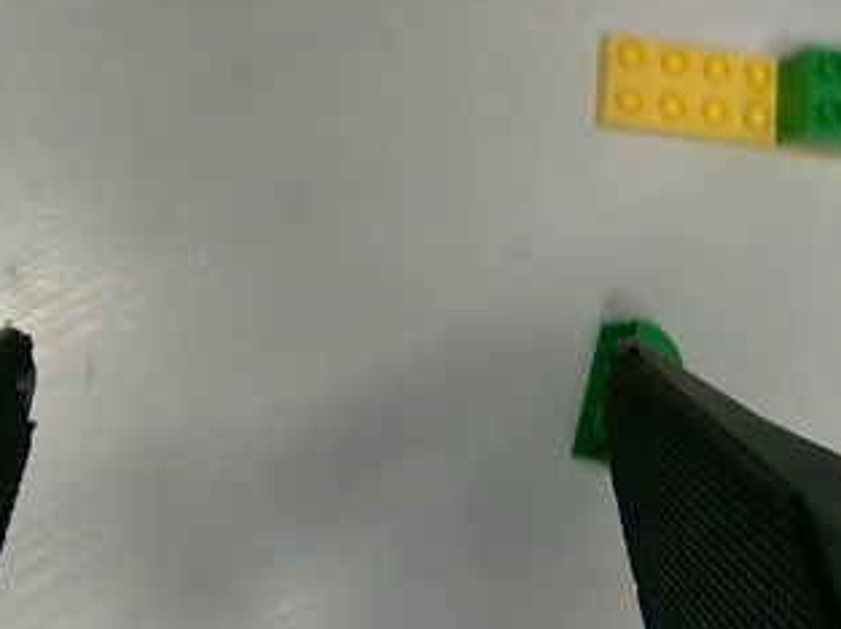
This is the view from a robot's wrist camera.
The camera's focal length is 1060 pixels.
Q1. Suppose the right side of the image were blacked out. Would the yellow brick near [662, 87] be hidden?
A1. yes

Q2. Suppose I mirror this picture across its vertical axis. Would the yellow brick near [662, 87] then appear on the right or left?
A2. left

